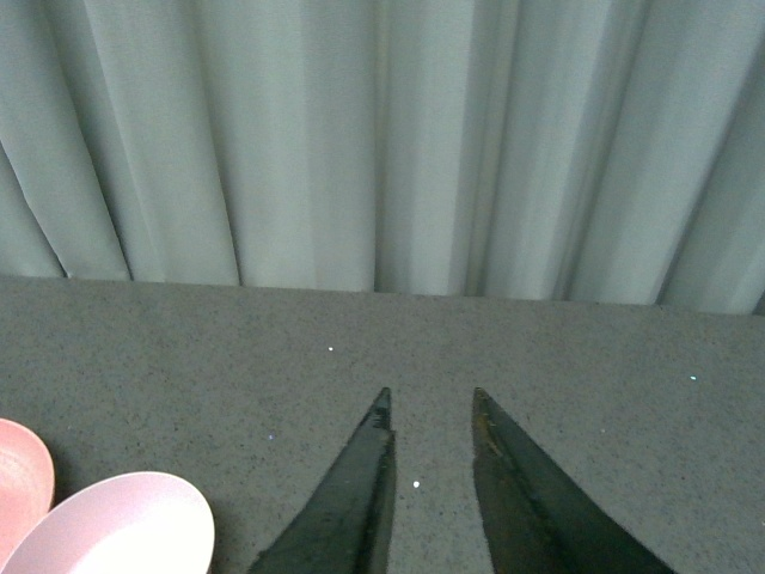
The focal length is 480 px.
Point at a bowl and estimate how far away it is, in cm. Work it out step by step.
Pixel: (145, 523)
Endpoints: (40, 522), (213, 522)
Span in the image = 213 - 40 = 173 px
Physical span ≈ 11.0 cm
Depth = focal length × physical span / span in the image = 480 × 11.0 / 173 = 30.5 cm
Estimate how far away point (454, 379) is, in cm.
47.9
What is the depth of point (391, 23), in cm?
46.1
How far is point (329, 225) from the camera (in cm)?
56.2
